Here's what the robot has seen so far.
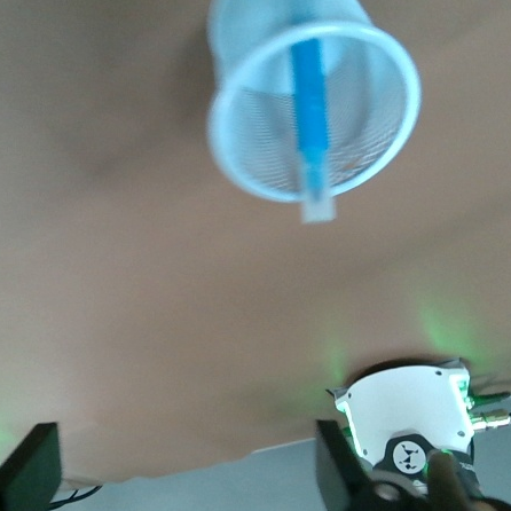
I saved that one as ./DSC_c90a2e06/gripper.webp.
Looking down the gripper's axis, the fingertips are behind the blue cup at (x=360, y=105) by 0.08 m.
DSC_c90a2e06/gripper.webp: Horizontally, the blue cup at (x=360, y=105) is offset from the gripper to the right.
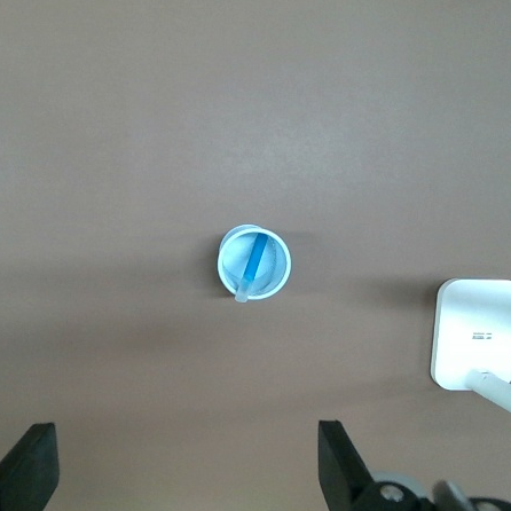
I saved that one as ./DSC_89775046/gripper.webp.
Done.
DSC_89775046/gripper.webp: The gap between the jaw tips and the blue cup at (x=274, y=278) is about 0.42 m.
